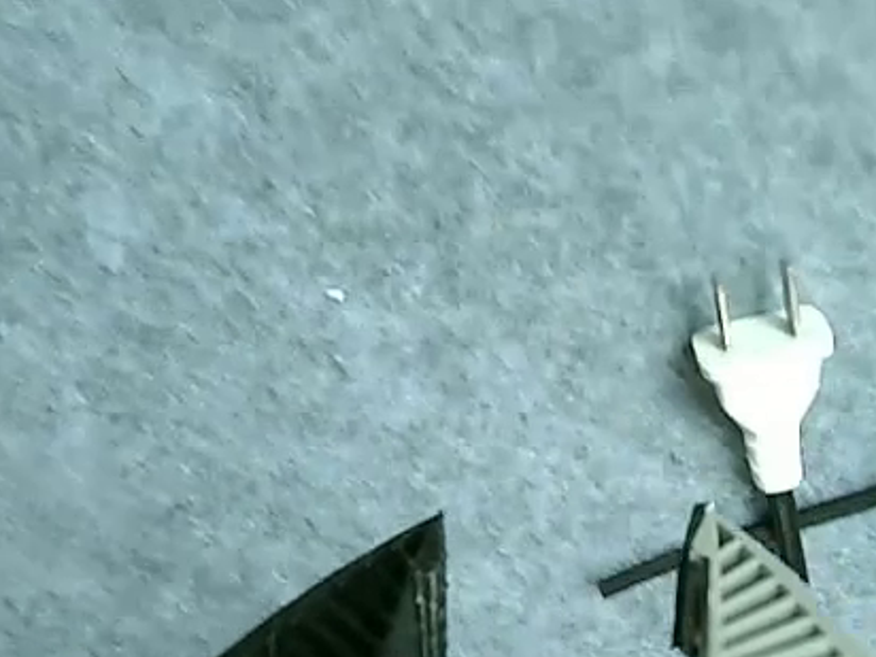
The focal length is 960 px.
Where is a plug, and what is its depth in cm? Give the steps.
Pixel: (760, 360)
Opposite edges: (722, 401), (833, 347)
Apparent size = sqrt((833 - 722)^2 + (401 - 347)^2) = 123 px
Actual size ≈ 2.4 cm
Distance = focal length * actual size / apparent size = 960 * 2.4 / 123 = 18.7 cm
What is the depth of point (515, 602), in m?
0.23
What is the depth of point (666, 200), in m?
0.17
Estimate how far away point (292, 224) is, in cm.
17.8
